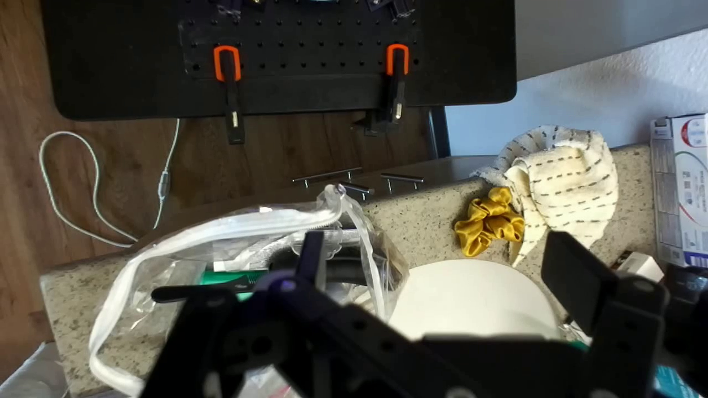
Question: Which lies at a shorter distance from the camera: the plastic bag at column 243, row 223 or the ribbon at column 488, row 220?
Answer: The plastic bag, it seems.

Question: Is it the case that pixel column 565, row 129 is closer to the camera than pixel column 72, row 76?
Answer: no

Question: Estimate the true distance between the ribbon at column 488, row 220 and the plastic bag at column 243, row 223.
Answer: Close to 35.1 cm.

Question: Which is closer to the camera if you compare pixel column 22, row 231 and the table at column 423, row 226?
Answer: The table at column 423, row 226, by the look of it.

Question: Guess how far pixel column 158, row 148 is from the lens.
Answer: I'd say 121.8 cm.

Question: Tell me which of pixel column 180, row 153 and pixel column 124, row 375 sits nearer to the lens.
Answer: Pixel column 124, row 375 is the nearer one.

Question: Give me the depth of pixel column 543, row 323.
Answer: 62.6 cm.

